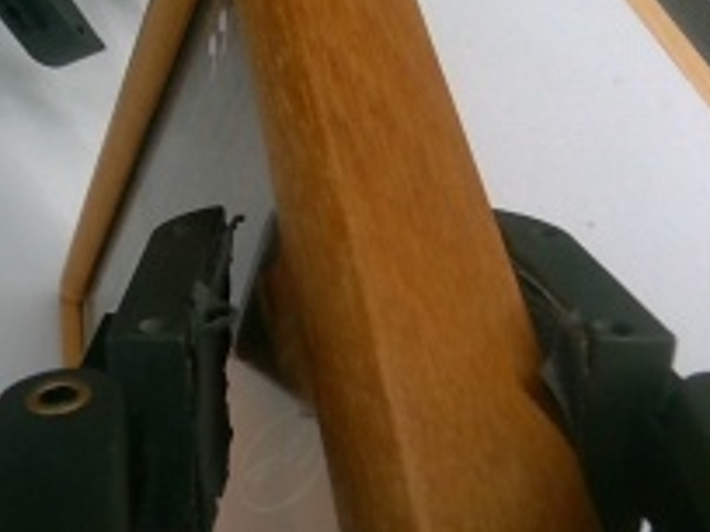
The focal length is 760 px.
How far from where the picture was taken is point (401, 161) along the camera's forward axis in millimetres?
82

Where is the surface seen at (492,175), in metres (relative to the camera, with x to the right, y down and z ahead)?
(0.059, -0.040, 0.333)

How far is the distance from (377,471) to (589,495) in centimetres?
2.3

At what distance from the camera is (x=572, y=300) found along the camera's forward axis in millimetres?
81

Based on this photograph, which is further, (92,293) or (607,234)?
(607,234)

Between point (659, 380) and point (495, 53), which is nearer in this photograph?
point (659, 380)

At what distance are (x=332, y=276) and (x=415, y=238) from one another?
1.0 centimetres

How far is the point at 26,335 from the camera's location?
0.740 ft

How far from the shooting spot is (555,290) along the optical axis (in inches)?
3.26

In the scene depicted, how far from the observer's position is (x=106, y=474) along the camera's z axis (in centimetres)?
6.0

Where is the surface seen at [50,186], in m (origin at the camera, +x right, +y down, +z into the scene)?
(-0.104, -0.027, 0.250)

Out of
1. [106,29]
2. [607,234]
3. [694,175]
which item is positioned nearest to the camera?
[106,29]

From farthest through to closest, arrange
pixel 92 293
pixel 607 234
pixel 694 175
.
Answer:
pixel 694 175 → pixel 607 234 → pixel 92 293

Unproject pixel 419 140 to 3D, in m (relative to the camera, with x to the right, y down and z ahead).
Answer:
(0.007, -0.014, 0.085)

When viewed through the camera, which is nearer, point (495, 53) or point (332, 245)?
point (332, 245)

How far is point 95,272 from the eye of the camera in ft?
0.713

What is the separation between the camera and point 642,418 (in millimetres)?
75

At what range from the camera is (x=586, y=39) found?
404 mm

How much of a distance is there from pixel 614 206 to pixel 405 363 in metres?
0.306

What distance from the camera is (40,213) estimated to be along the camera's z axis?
244 mm

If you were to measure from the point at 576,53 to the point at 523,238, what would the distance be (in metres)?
0.333
